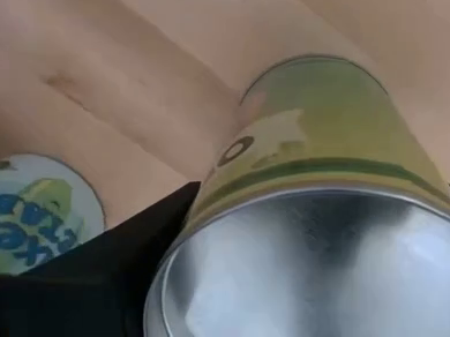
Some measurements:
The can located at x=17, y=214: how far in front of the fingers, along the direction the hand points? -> approx. 2.8 cm
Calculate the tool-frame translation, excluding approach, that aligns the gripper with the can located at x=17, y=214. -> left 11.4 cm, then down 2.5 cm
